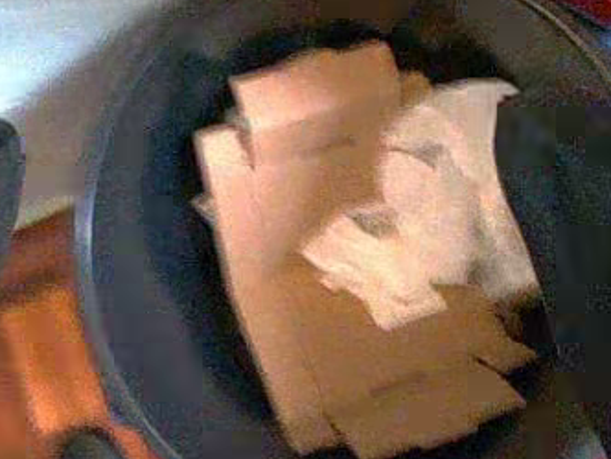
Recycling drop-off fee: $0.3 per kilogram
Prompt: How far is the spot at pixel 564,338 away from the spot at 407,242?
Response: around 35.0cm

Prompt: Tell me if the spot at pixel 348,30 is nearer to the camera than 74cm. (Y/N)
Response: Y

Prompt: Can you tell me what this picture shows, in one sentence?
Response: A blurry view looking down into a dark round container that holds brown cardboard and some pale, paper-like material.

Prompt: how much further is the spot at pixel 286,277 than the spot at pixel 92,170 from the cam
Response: around 8.3cm

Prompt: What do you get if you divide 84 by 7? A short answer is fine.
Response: It's 12

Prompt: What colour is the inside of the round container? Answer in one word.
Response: Black

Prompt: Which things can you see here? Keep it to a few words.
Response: Dark round bin, flattened cardboard, pale crumpled material

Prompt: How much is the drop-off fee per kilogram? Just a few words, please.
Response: $0.3 per kilogram

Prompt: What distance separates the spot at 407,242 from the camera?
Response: around 43.9cm

